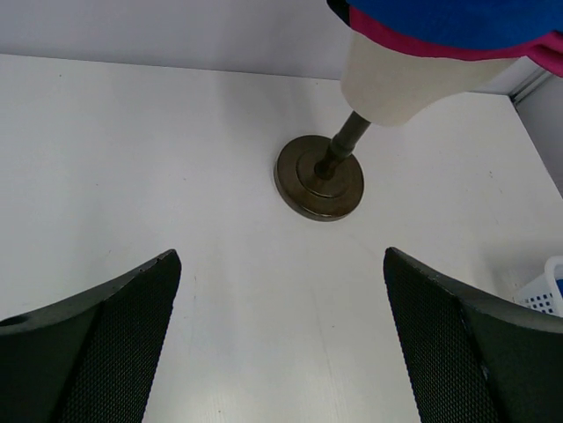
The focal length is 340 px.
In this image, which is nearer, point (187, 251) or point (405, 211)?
point (187, 251)

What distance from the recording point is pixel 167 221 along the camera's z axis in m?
0.473

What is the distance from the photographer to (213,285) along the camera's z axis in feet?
1.485

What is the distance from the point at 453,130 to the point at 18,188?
76.9 cm

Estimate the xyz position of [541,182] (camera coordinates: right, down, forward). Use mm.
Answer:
(564, -63, 716)

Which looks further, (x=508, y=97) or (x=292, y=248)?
(x=508, y=97)

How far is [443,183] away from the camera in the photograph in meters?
0.641

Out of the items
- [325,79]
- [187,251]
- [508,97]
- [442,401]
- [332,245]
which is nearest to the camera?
[442,401]

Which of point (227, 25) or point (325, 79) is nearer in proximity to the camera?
point (227, 25)

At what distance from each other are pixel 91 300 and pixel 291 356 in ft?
1.279

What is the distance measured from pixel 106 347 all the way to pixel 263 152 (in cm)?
49.4

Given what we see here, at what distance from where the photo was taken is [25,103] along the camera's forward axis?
0.495 m

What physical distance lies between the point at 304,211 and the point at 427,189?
260 millimetres

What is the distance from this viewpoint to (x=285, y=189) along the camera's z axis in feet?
1.714

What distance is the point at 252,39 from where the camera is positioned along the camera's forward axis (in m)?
0.584

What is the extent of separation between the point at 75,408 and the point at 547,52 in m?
0.341

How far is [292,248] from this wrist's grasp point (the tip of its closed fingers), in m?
0.357

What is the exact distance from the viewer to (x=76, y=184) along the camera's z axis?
462 millimetres

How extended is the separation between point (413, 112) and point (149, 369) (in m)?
0.339

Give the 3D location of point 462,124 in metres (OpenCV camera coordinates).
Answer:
(0.401, -0.190, 0.733)

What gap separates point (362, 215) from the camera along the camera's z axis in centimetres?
56.2

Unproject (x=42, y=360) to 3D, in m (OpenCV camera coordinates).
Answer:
(-0.046, 0.029, 0.067)

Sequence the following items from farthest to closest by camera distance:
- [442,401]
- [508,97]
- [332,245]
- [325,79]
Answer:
[508,97] > [325,79] > [332,245] > [442,401]

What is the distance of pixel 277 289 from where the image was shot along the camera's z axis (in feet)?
1.550

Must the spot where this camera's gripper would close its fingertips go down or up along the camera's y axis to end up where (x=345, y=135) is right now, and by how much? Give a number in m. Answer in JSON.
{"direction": "up", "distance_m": 0.120}

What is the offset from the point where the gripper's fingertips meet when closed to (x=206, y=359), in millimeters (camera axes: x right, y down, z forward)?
(-84, 159, 263)

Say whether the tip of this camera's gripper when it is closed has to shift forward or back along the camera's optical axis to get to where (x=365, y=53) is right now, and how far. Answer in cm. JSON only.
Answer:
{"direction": "forward", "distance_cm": 16.0}
